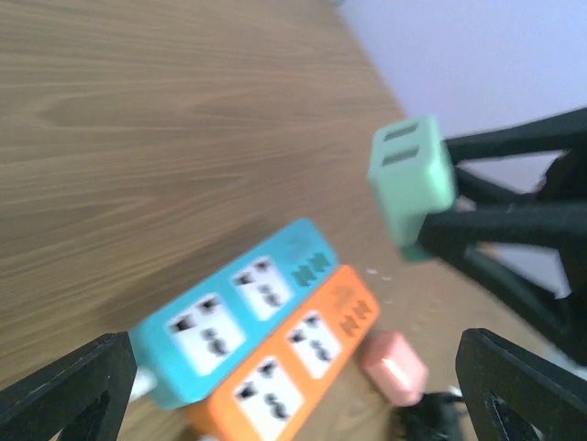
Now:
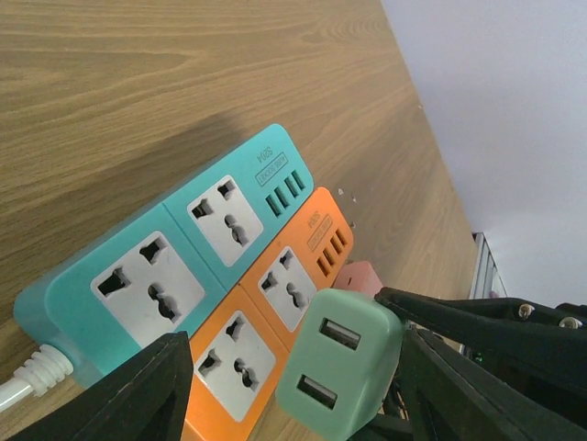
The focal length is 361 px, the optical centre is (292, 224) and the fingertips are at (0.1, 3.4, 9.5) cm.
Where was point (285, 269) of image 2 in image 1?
[313, 328]
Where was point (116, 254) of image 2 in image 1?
[186, 305]
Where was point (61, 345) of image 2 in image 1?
[150, 367]
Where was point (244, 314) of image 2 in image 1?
[277, 359]
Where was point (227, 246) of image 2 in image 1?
[265, 306]
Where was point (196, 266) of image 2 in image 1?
[241, 319]
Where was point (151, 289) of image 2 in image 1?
[208, 333]
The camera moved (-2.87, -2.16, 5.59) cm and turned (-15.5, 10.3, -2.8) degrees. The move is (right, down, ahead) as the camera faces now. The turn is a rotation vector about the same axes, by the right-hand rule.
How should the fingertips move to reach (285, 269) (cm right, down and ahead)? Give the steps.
Same point in image 1: (313, 328)
Lens distortion: small
Without the rotation = (313, 328) rotated by (15.5, -10.3, 2.8) degrees = (245, 227)
Parallax in y = 227 − 269 = -42 px
Pixels from centre = 227 − 224 = 3 px
Depth = (focal length × move down − pixels from centre × move ahead) ÷ parallax = (361 × (-2.16) − 3 × 5.59) ÷ (-42) = (-779.76 − 16.77) ÷ (-42) = -796.53 ÷ (-42) = 19.0 cm
Right of the camera = (x − centre x) × depth ÷ focal length = (285 − 292) × 19.0 ÷ 361 = -0.4 cm
Down from the camera = (y − centre y) × depth ÷ focal length = (269 − 224) × 19.0 ÷ 361 = 2.4 cm
Offset = (right, down, depth) − fingertips = (-0.4, 2.4, 19.0) − (0.1, 3.4, 9.5) = (-0.5, -1.0, 9.5) cm
Would the fingertips close on that exact spot? no
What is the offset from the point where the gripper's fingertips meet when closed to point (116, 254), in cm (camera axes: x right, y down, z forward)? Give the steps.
Same point in image 1: (186, 305)
Lens distortion: small
Without the rotation = (186, 305) rotated by (15.5, -10.3, 2.8) degrees = (112, 201)
Parallax in y = 201 − 254 = -53 px
Pixels from centre = 201 − 224 = -23 px
Depth = (focal length × move down − pixels from centre × move ahead) ÷ parallax = (361 × (-2.16) − (-23) × 5.59) ÷ (-53) = (-779.76 − (-128.57)) ÷ (-53) = -651.19 ÷ (-53) = 12.3 cm
Right of the camera = (x − centre x) × depth ÷ focal length = (116 − 292) × 12.3 ÷ 361 = -6.0 cm
Down from the camera = (y − centre y) × depth ÷ focal length = (254 − 224) × 12.3 ÷ 361 = 1.0 cm
Offset = (right, down, depth) − fingertips = (-6.0, 1.0, 12.3) − (0.1, 3.4, 9.5) = (-6.1, -2.4, 2.8) cm
Would the fingertips close on that exact spot? no
